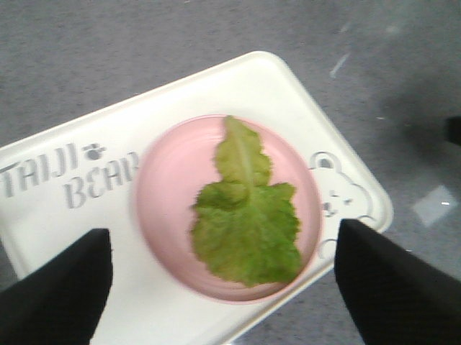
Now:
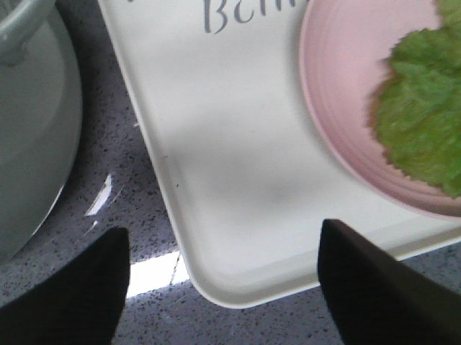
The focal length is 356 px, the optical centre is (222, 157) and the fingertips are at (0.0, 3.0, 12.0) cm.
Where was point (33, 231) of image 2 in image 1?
out of view
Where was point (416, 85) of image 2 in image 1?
[210, 220]
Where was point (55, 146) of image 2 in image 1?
out of view
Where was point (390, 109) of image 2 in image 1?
[200, 237]
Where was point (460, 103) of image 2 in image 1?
[238, 225]
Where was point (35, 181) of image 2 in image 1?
out of view
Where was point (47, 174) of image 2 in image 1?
out of view
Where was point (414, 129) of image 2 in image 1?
[218, 246]
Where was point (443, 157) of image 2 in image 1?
[239, 260]
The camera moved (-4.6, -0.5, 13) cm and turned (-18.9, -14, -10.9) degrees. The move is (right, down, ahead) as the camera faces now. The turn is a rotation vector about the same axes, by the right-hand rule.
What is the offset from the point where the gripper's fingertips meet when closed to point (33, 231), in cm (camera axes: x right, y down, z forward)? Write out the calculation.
In image 1: out of view, so can't triangulate
Depth ≈ 21.0 cm
Right of the camera ≈ -11.0 cm
Down from the camera ≈ 4.3 cm
Offset = (right, down, depth) − fingertips = (-11.0, 4.3, 21.0) − (0.0, 3.0, 12.0) = (-11.0, 1.3, 9.0) cm
Between the fingers? no
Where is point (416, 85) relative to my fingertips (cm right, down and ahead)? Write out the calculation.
In image 1: (210, 220)
Lens distortion: small
Corrected for the turn = (210, 220) rotated by (18.9, 14, 10.9) degrees = (298, 107)
Parallax in x = 298 − 416 = -118 px
Pixels from centre = 298 − 222 = 76 px
Depth = (focal length × move right − pixels from centre × move ahead) / parallax = (356 × (-4.6) − 76 × 13) / (-118) = (-1637.6 − 988) / (-118) = -2625.6 / (-118) = 22.3 cm
Right of the camera = (x − centre x) × depth / focal length = (416 − 222) × 22.3 / 356 = 12.2 cm
Down from the camera = (y − centre y) × depth / focal length = (85 − 157) × 22.3 / 356 = -4.5 cm
Offset = (right, down, depth) − fingertips = (12.2, -4.5, 22.3) − (0.0, 3.0, 12.0) = (12.2, -7.5, 10.3) cm
Between the fingers? no
